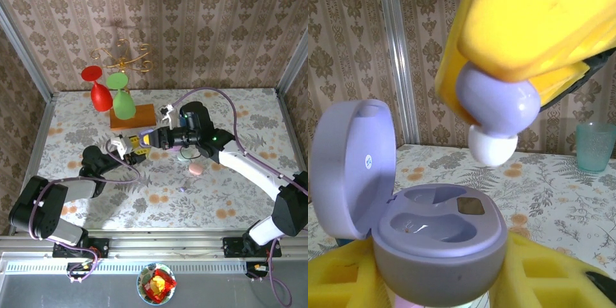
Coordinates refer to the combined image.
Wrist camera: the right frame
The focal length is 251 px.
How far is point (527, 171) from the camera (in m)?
0.593
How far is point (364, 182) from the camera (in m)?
0.083
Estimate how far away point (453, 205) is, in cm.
8.1
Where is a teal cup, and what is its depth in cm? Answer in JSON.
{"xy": [597, 146], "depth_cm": 52.3}
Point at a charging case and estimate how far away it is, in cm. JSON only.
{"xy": [438, 246], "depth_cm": 5.7}
